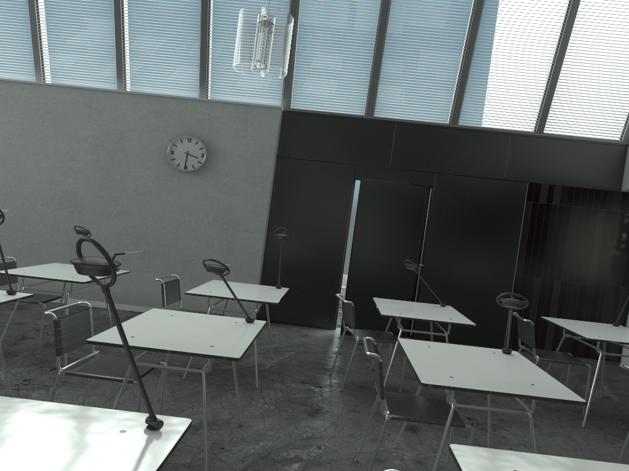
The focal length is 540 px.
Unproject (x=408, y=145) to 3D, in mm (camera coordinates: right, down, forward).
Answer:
(1105, -1054, 6382)

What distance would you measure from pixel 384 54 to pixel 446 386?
4733mm

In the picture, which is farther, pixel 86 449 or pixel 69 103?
pixel 69 103

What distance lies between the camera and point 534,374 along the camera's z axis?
8.80ft

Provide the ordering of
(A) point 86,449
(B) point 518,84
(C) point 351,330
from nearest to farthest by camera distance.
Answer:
(A) point 86,449, (C) point 351,330, (B) point 518,84

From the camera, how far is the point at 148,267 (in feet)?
20.8

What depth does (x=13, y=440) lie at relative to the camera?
1.40 meters

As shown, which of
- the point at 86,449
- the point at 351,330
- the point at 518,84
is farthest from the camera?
the point at 518,84

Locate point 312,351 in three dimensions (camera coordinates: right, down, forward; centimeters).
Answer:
(-2, 114, 537)

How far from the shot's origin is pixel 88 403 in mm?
3427

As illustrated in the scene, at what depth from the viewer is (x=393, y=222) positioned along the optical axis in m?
6.35

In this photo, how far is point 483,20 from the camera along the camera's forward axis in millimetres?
5996

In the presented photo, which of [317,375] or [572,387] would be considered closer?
[317,375]

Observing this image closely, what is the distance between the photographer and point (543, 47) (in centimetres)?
604

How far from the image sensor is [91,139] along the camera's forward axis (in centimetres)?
632

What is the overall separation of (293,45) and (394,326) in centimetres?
347

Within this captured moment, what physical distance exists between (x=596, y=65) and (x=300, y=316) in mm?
4400

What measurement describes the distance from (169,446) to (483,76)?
5774mm

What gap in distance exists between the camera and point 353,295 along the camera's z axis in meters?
6.27

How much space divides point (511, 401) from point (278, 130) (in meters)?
3.79

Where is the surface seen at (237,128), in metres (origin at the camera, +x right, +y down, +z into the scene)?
(-0.89, -1.23, 6.26)

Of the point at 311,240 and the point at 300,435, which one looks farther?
the point at 311,240

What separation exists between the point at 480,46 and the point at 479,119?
0.81 m
